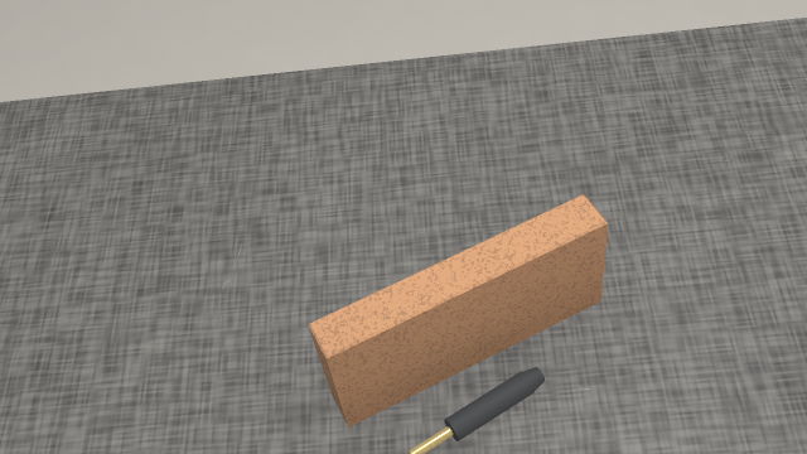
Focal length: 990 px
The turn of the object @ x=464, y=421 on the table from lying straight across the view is 32 degrees.
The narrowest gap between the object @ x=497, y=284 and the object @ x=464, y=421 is 1.4 cm.
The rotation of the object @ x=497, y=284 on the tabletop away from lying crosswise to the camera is 27 degrees.
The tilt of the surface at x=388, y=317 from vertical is 89 degrees.
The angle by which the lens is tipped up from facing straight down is 38 degrees.
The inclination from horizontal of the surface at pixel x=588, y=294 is 90 degrees.
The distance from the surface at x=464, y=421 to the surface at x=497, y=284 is 5.4 cm.
